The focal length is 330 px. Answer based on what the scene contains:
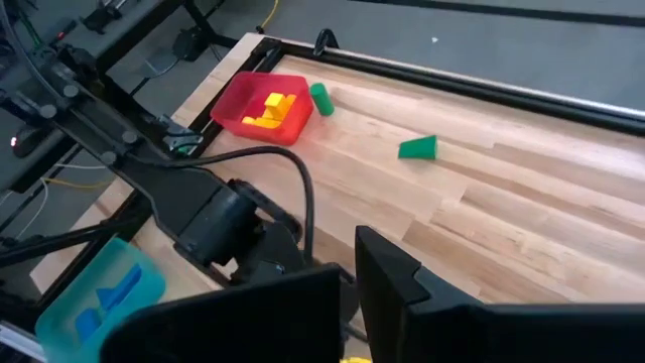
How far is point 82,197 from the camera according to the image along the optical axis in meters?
2.178

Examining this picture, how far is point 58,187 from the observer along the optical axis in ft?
7.639

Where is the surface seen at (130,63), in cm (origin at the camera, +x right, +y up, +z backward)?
(-173.2, 103.6, -283.6)

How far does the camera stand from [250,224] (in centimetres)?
29.1

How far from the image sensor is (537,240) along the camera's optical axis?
416 mm

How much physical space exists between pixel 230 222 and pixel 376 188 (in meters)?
0.296

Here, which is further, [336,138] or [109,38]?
[109,38]

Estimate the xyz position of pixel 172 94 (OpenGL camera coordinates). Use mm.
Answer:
(-1148, 644, -2400)

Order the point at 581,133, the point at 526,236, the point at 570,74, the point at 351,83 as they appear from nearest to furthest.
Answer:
1. the point at 526,236
2. the point at 581,133
3. the point at 351,83
4. the point at 570,74

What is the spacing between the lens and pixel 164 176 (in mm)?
288

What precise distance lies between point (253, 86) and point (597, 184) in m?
0.620

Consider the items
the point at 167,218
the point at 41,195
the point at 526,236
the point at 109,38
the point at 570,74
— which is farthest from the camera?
the point at 41,195

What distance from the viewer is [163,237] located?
0.630m

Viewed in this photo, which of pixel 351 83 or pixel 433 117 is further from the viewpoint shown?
pixel 351 83

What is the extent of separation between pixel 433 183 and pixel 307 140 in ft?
0.823

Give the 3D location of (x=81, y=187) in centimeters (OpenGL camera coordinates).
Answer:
(-170.0, -3.7, -222.7)

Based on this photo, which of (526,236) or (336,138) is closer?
(526,236)

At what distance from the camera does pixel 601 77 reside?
1404mm

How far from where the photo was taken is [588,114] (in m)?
0.459

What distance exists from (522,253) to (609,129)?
0.220 meters

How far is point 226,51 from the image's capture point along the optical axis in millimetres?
2434

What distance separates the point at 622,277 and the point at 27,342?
33.66 inches

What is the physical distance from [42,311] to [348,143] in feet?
2.075
